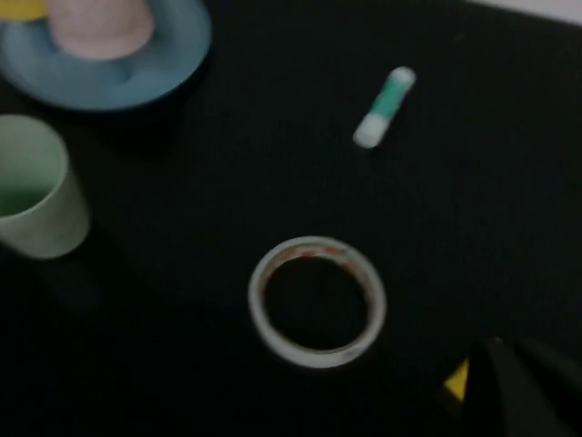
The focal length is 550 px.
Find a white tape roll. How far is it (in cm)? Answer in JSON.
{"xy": [330, 249], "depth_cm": 41.9}
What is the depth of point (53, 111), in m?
0.479
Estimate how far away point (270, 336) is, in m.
0.386
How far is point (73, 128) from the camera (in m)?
0.473
